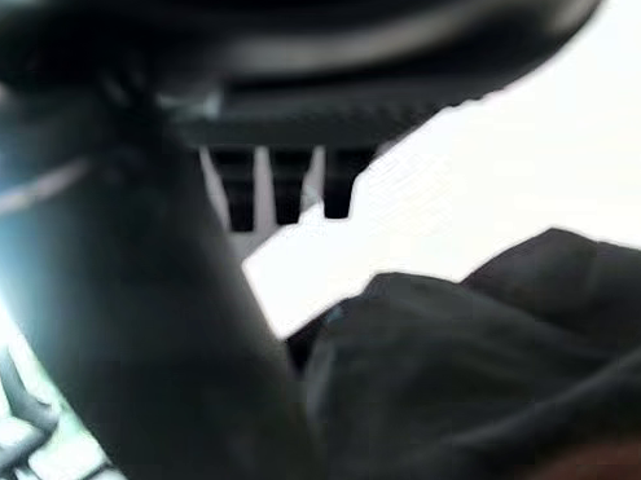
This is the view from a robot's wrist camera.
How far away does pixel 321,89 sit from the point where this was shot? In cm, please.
6.4 cm
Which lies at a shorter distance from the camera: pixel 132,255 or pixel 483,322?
Pixel 132,255
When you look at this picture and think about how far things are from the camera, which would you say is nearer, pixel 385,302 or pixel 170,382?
Pixel 170,382
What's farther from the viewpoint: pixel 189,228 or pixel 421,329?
Pixel 421,329
